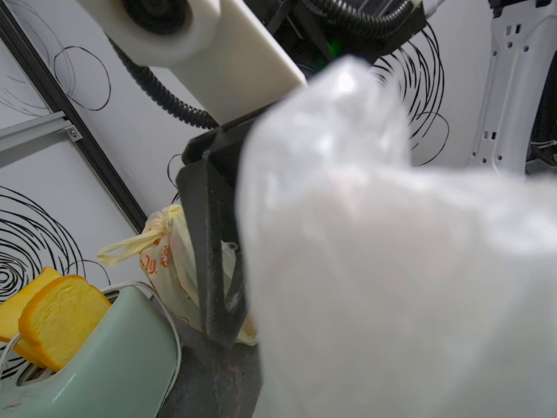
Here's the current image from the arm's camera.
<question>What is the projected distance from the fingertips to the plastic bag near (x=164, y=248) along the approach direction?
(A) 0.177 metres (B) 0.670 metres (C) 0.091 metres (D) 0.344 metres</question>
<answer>D</answer>
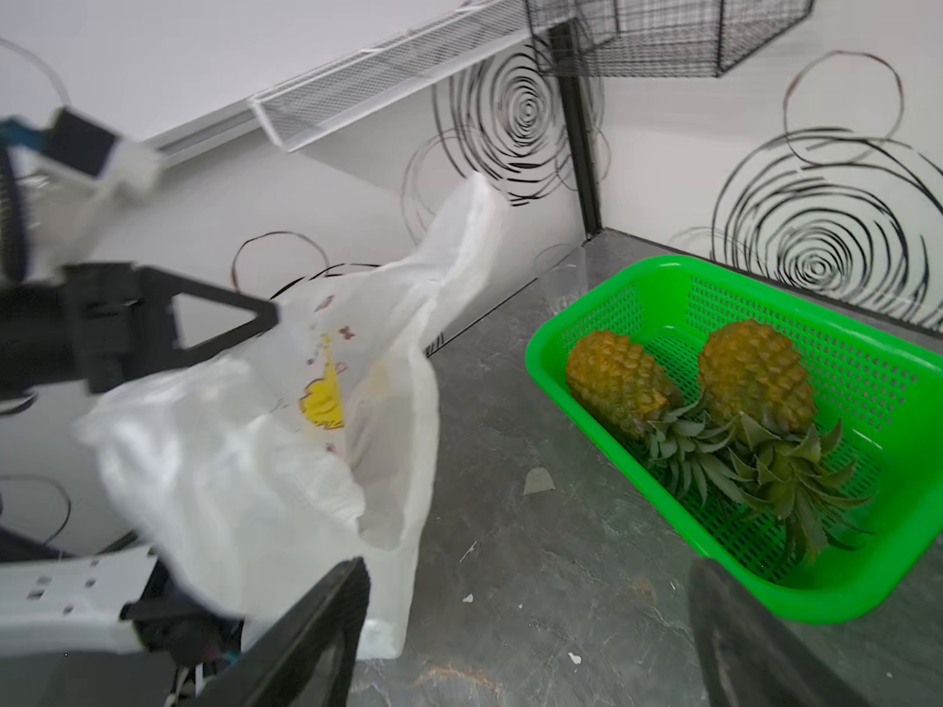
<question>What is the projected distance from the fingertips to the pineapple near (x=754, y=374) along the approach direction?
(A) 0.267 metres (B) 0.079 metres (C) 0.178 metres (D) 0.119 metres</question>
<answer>A</answer>
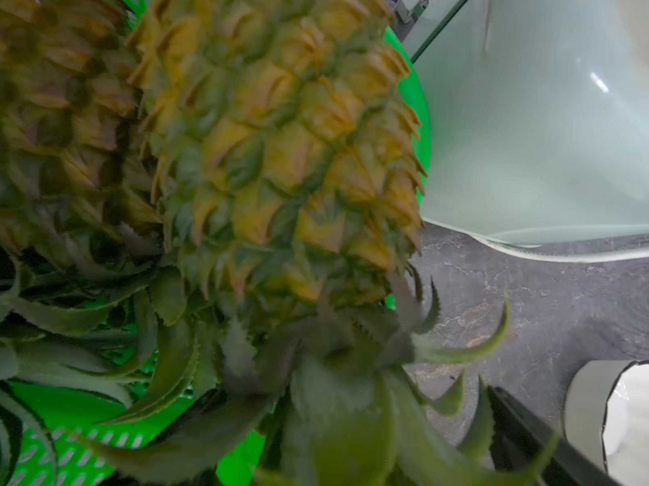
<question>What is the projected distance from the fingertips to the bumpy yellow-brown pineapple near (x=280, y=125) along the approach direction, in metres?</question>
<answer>0.006 metres</answer>
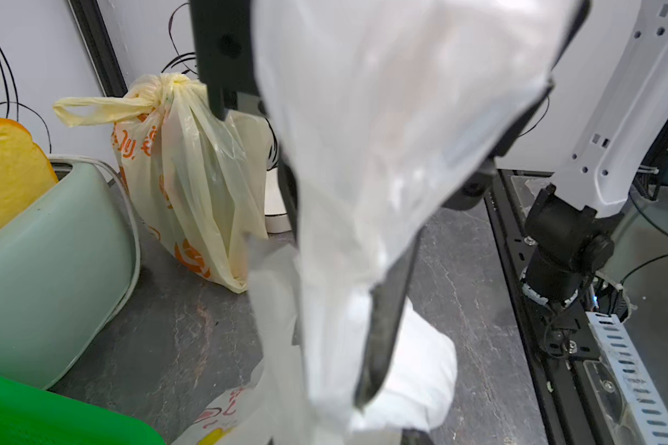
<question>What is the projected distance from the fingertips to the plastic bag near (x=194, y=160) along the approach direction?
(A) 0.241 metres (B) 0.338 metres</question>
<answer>B</answer>
